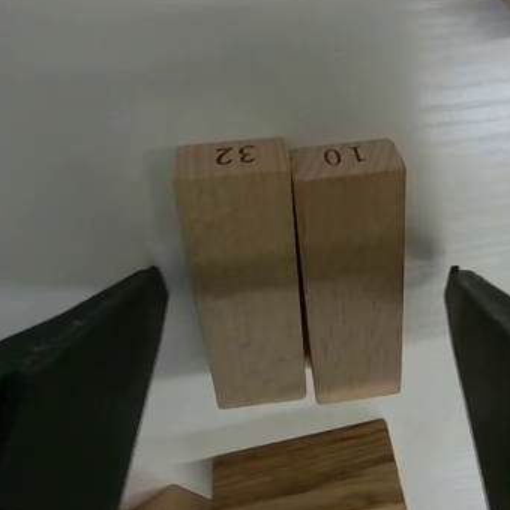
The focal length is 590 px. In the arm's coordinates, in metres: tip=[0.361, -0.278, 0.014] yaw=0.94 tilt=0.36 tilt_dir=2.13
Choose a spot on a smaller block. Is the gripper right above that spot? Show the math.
Smaller block: at (317, 498)
Where the gripper would land: (301, 279)
Error right in the picture ≈ 0.001 m
Error up in the picture ≈ -0.075 m
Picture right, in the arm's axes = (cos(yaw), sin(yaw)) = (cos(0.94), sin(0.94)) = (0.590, 0.808)
Picture up, in the arm's axes = (-sin(yaw), cos(yaw)) = (-0.808, 0.590)
Move = error right · picture right + error up · picture up = 0.001 · (0.590, 0.808) + (-0.075) · (-0.808, 0.590) = (0.061, -0.043) m
Goal = tip + move = (0.361, -0.278) + (0.061, -0.043) = (0.422, -0.321) m
Length of the move = √(0.061² + (-0.043)²) = 0.075 m
Lined up (within 0.02 m)? 0.075 ≥ 0.02, so no
